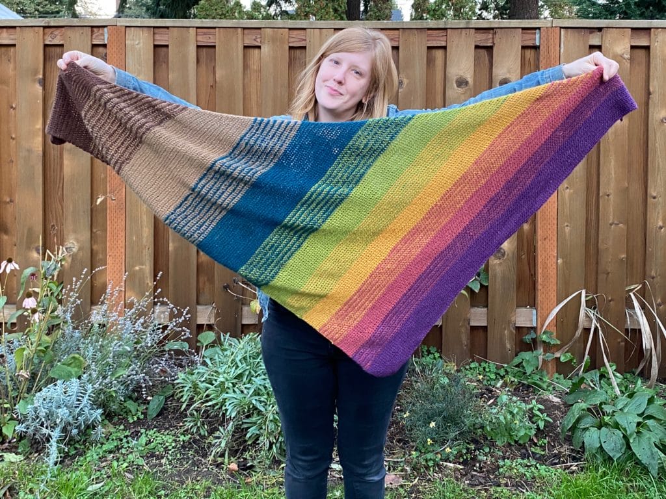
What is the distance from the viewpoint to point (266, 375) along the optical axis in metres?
2.58

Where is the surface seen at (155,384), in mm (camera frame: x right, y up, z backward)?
(-942, -718, -2814)

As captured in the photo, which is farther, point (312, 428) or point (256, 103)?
point (256, 103)

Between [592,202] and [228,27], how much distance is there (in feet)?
7.68

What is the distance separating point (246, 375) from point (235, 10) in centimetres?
523

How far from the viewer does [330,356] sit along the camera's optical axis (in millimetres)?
1543

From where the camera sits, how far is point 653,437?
2227 mm

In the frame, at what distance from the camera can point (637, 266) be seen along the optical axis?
3.13 meters

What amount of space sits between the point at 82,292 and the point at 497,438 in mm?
2432

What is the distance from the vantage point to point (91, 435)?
2447 millimetres

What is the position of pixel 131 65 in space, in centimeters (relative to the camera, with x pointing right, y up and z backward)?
(-116, 106, -305)

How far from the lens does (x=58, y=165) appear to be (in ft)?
10.3

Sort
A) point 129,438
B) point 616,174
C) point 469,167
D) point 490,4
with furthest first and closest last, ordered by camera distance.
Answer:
point 490,4 → point 616,174 → point 129,438 → point 469,167

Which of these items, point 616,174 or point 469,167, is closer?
point 469,167

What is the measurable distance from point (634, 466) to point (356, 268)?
1.64 meters

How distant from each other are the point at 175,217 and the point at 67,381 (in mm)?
1343

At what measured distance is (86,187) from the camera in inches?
123

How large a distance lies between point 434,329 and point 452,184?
179 cm

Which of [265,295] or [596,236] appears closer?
[265,295]

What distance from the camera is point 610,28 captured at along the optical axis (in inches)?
118

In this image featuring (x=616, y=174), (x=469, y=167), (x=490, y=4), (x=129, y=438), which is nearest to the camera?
(x=469, y=167)

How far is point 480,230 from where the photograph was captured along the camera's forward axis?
153cm

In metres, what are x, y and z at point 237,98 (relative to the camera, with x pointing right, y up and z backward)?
(-0.55, 0.88, -3.08)
